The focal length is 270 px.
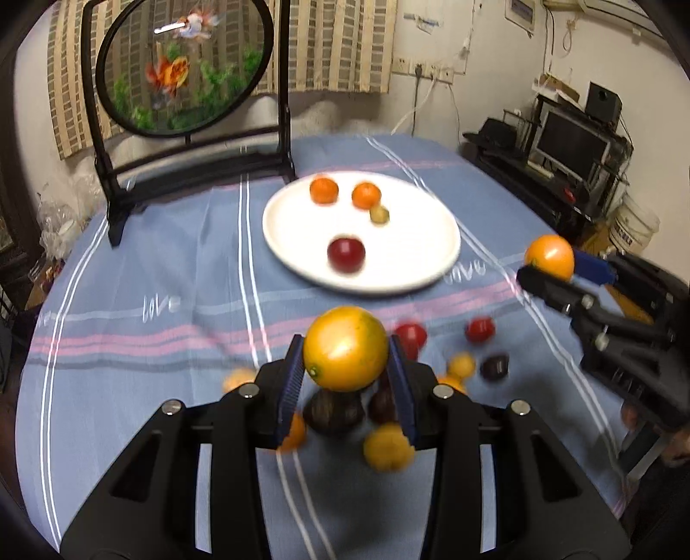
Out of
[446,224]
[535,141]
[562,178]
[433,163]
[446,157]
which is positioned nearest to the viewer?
[446,224]

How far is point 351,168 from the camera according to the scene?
1.577 feet

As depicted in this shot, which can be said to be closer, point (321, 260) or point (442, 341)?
point (442, 341)

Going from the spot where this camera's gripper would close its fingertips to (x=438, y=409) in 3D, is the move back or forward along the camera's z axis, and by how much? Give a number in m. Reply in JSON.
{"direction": "back", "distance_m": 0.062}

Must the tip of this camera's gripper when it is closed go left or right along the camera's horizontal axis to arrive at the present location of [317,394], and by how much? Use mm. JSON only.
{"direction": "left", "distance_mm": 20}

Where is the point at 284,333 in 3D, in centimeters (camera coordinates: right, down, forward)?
(-5.7, 5.7, 24.2)

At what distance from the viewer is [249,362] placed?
0.219 m

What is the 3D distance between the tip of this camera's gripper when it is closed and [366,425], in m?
0.106

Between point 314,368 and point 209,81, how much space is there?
44.0 cm

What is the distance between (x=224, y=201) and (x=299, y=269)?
0.243 meters

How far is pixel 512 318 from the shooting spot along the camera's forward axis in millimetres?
260

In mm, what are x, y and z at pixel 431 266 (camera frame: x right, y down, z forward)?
(102, -8, 303)

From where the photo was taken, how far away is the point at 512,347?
0.775ft

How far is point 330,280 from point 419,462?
0.593 feet

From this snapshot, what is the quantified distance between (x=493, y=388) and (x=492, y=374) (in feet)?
0.061

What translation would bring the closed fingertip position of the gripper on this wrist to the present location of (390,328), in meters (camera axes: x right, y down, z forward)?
(0.045, 0.019, 0.123)

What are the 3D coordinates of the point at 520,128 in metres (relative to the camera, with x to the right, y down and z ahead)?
(0.997, -0.821, 1.088)

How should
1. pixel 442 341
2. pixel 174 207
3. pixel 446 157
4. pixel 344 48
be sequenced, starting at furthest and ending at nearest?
pixel 344 48, pixel 446 157, pixel 174 207, pixel 442 341

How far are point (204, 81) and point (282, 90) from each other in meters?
0.134

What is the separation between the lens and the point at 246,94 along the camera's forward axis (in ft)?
1.098

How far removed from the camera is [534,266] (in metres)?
0.125

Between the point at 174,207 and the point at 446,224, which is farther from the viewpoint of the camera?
the point at 174,207

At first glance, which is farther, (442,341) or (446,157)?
(446,157)

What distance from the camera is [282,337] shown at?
239 mm

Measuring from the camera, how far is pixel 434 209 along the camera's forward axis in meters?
0.371

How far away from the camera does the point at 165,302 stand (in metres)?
0.237

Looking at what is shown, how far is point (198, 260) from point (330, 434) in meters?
0.256
